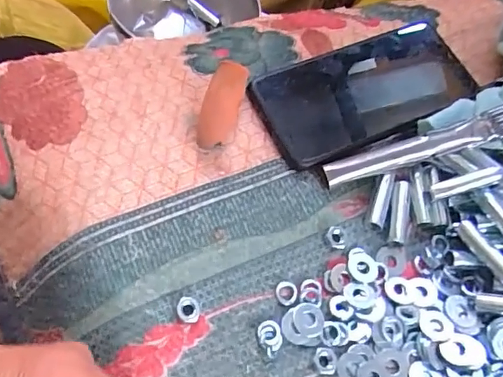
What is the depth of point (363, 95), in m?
0.35
